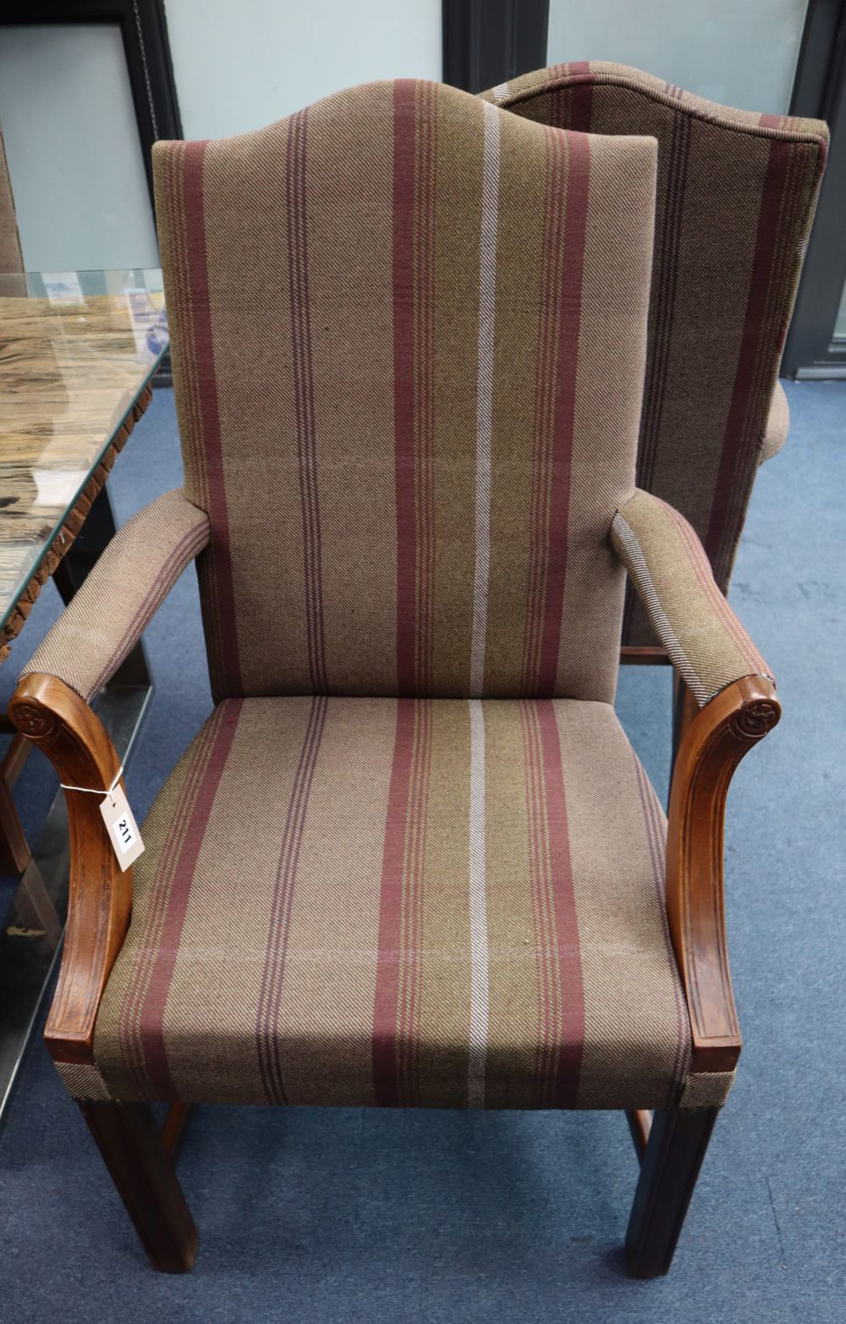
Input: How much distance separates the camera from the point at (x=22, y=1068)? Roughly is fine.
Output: 1.8 m
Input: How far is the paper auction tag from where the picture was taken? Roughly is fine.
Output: 1.3 m
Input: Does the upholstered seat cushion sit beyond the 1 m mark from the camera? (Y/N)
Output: Y
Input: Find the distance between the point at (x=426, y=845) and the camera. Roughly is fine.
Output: 1.4 m
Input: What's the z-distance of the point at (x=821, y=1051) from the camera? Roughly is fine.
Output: 1.8 m
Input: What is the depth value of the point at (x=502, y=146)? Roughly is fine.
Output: 1.5 m
